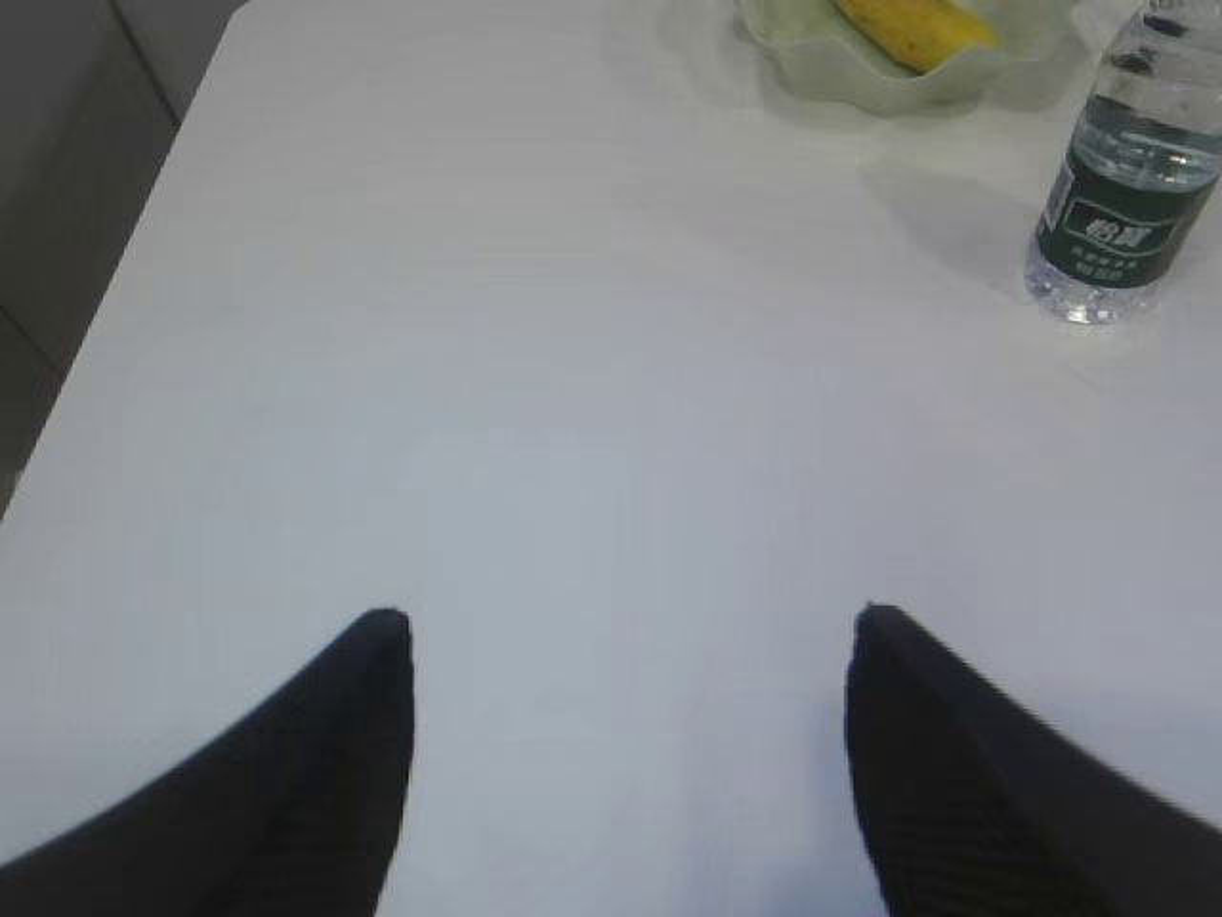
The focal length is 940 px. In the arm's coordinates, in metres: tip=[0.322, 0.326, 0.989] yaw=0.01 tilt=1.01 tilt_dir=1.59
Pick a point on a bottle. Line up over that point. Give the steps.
Bottle: pixel (1121, 182)
Where the gripper would land: below the image
Gap right in the image: about 0.195 m
Gap up in the image: about 0.256 m
Image right, in the arm's axes = (cos(yaw), sin(yaw)) = (cos(0.01), sin(0.01)) = (1.000, 0.010)
Image up, in the arm's axes = (-sin(yaw), cos(yaw)) = (-0.010, 1.000)
Move = gap right * image right + gap up * image up = 0.195 * (1.000, 0.010) + 0.256 * (-0.010, 1.000) = (0.192, 0.258) m
New position = tip + move = (0.322, 0.326) + (0.192, 0.258) = (0.514, 0.584) m
Length of the move = sqrt(0.192^2 + 0.258^2) = 0.322 m
Lined up to begin with (within 0.02 m)? 0.322 >= 0.02, so no
